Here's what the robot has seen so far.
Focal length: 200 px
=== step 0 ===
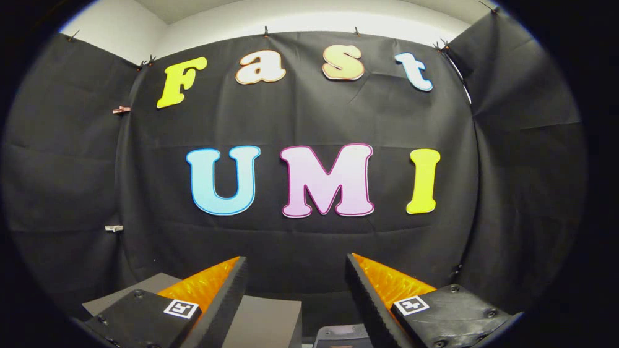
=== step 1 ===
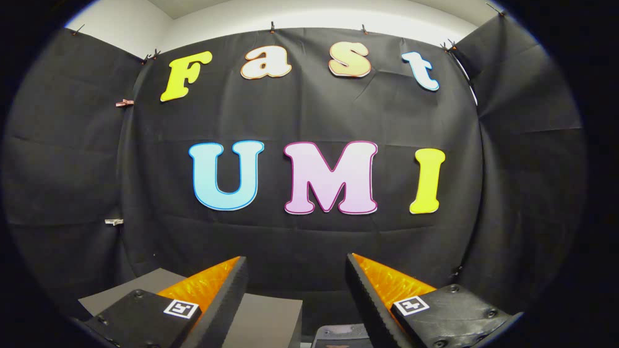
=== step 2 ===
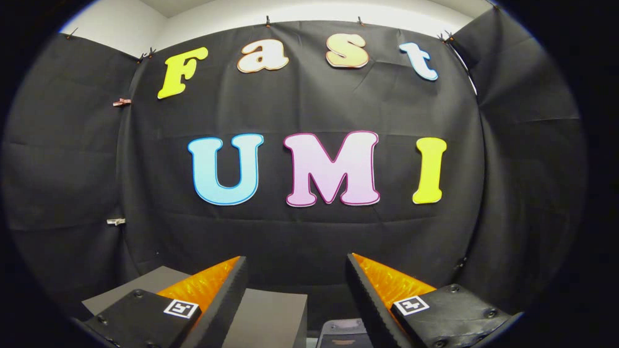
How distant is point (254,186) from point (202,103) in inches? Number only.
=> 17.9
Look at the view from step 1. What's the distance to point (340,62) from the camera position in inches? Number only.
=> 27.4
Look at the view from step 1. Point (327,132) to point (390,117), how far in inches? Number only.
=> 10.3
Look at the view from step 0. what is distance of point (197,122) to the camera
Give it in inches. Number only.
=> 27.7
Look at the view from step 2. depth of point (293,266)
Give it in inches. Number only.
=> 27.5
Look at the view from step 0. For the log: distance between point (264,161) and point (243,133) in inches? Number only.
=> 5.9
